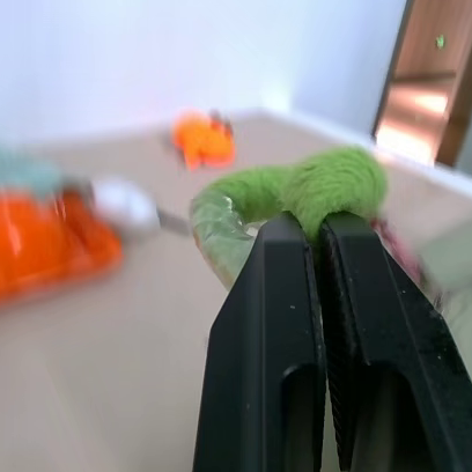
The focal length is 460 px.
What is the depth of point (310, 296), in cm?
6.5
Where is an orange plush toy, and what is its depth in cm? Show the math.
Location: (204, 138)
Opposite edges: (174, 143), (233, 139)
Size in pixels = √((233 - 174)² + (143 - 139)²) = 59 px
Actual size ≈ 8.7 cm
Depth = focal length · actual size / size in pixels = 460 · 8.7 / 59 = 67.8 cm
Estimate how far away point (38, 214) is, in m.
0.376
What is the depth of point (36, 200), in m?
0.389
